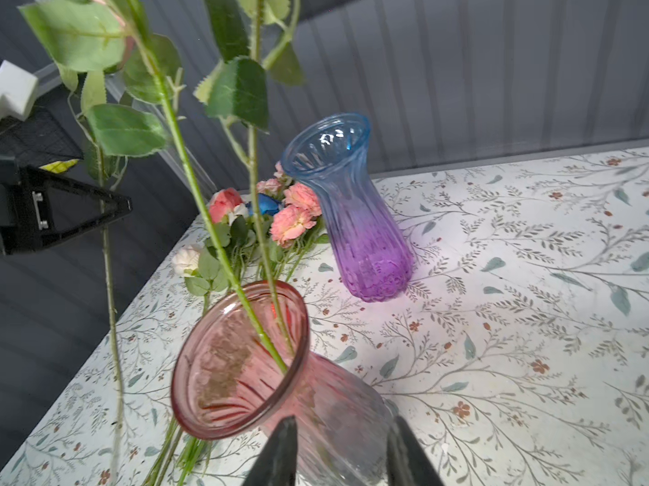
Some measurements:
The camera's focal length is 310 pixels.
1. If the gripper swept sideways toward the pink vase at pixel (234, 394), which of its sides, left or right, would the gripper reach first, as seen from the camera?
right
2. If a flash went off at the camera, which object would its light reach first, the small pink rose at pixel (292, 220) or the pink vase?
the pink vase
